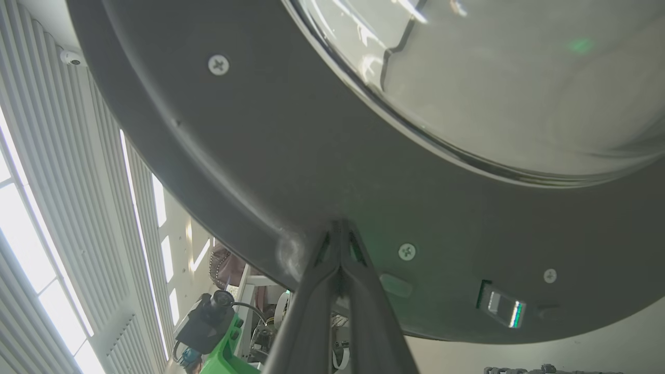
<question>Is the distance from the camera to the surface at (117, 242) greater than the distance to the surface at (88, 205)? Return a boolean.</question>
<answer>true</answer>
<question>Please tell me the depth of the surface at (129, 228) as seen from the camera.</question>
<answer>The camera is 2.92m from the surface at (129, 228).</answer>
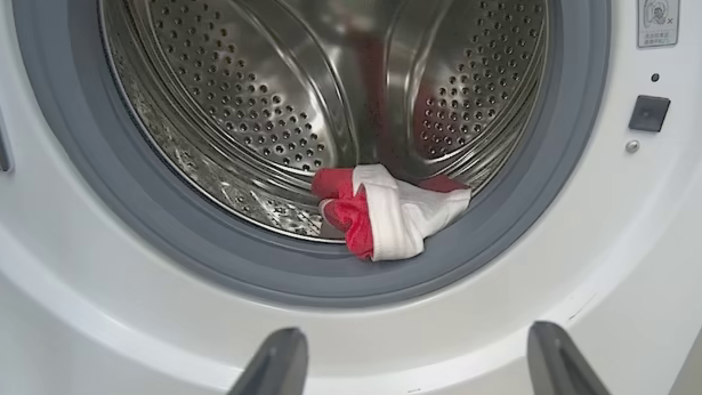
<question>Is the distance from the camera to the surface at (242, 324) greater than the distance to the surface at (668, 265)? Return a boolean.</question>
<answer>true</answer>
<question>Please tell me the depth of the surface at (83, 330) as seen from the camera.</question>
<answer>The camera is 0.40m from the surface at (83, 330).</answer>
